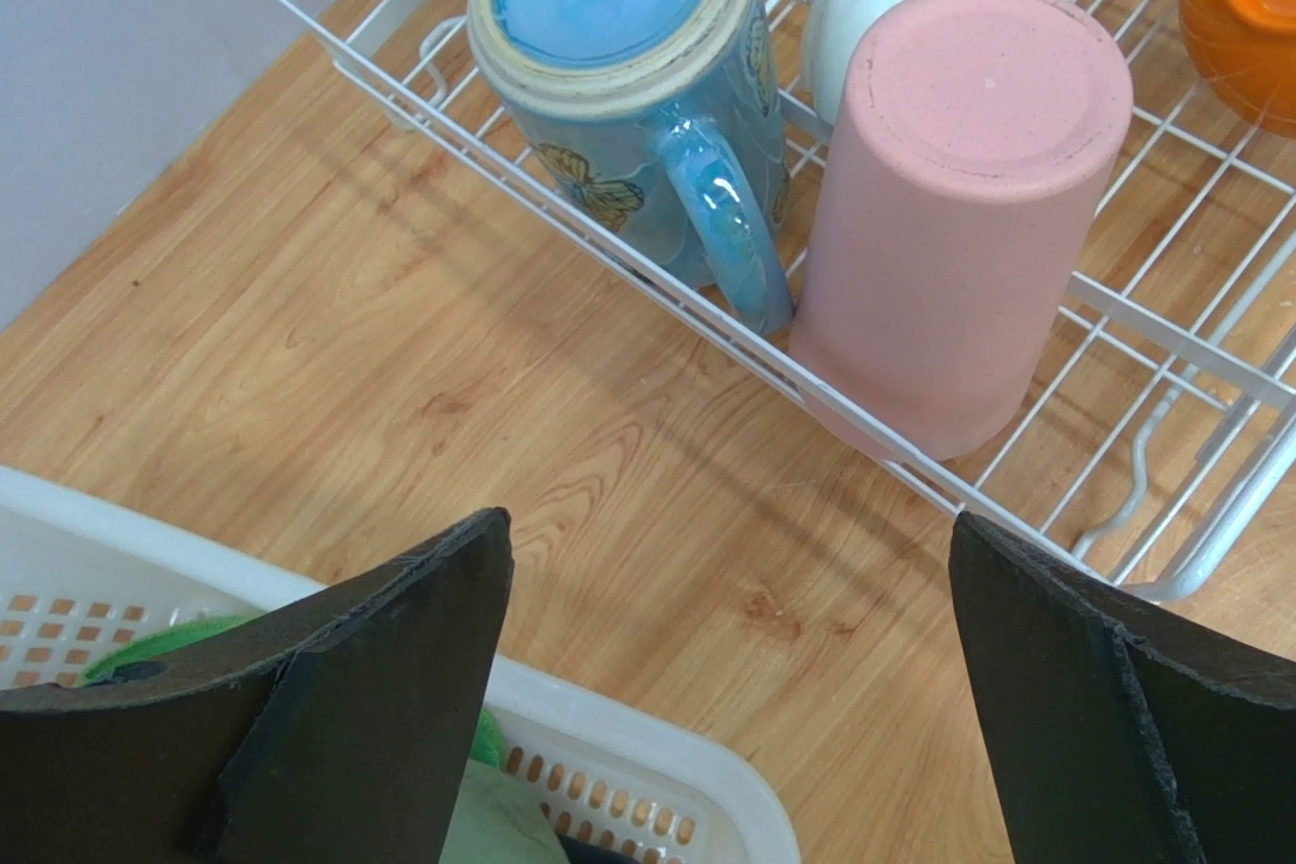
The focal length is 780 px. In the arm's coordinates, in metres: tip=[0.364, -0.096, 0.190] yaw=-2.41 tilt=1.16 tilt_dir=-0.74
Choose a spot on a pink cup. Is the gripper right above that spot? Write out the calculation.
Pink cup: at (955, 198)
Where the gripper would land: (824, 605)
Error right in the picture ≈ 0.047 m
Error up in the picture ≈ 0.071 m
Picture right, in the arm's axes = (cos(yaw), sin(yaw)) = (cos(-2.41), sin(-2.41)) = (-0.744, -0.668)
Picture up, in the arm's axes = (-sin(yaw), cos(yaw)) = (0.668, -0.744)
Move = error right × picture right + error up × picture up = 0.047 × (-0.744, -0.668) + 0.071 × (0.668, -0.744) = (0.012, -0.084) m
Goal = tip + move = (0.364, -0.096) + (0.012, -0.084) = (0.376, -0.180) m
Length of the move = √(0.012² + (-0.084)²) = 0.085 m
Lined up (within 0.02 m)? 0.085 ≥ 0.02, so no
